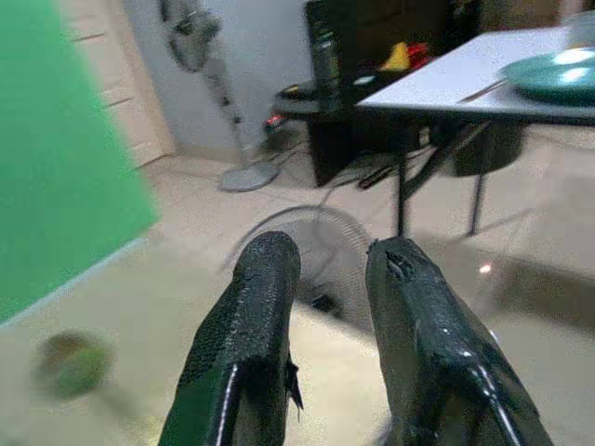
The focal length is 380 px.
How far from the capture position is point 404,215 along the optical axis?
0.88 meters

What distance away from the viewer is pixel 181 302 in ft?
1.10

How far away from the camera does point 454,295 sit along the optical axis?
0.223 feet

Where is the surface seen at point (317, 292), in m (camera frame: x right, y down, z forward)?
(0.035, 0.152, 0.827)

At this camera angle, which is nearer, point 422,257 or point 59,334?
point 422,257

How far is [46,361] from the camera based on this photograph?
29.9 centimetres

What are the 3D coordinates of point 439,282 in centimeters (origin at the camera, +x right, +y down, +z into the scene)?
(2.6, 1.1, 7.1)

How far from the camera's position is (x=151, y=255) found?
0.40m

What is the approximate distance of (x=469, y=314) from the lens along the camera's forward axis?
2.63 inches

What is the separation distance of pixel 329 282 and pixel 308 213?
0.544ft

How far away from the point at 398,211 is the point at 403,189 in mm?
60

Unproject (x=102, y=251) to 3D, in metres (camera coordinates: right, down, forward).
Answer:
(-0.217, 0.032, 0.413)

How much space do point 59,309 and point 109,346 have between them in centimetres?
10.1

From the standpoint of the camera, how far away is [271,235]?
95 millimetres

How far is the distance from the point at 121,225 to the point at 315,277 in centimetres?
50.8

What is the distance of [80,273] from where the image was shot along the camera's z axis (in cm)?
40.3

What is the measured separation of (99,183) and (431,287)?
1.308 ft

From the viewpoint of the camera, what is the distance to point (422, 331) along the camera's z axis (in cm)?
6.1
